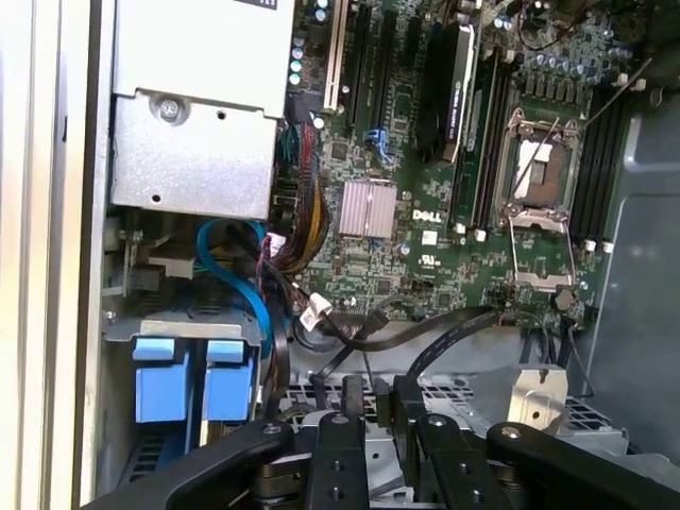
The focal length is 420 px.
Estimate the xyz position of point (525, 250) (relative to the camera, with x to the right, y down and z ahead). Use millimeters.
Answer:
(169, -9, 382)

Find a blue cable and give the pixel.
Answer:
(242, 284)

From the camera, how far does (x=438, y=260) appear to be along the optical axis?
364 millimetres

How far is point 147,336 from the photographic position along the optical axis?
0.187 m

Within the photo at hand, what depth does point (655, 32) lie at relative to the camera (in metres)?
0.362

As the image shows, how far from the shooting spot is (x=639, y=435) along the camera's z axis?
14.07 inches

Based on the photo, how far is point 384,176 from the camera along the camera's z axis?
0.339 metres

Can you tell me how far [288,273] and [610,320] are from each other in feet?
1.036

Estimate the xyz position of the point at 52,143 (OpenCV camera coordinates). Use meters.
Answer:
(-0.209, -0.084, 0.300)

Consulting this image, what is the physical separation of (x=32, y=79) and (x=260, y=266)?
222 mm

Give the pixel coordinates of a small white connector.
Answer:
(317, 313)

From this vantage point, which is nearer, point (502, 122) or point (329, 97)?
point (329, 97)

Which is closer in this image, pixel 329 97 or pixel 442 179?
pixel 329 97

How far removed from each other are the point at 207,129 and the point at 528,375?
27.3 centimetres

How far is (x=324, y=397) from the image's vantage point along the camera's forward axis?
299mm

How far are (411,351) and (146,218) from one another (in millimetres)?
259

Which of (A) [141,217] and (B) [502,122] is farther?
(B) [502,122]

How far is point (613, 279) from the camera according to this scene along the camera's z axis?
0.396 m

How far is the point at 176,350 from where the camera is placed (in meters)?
0.194
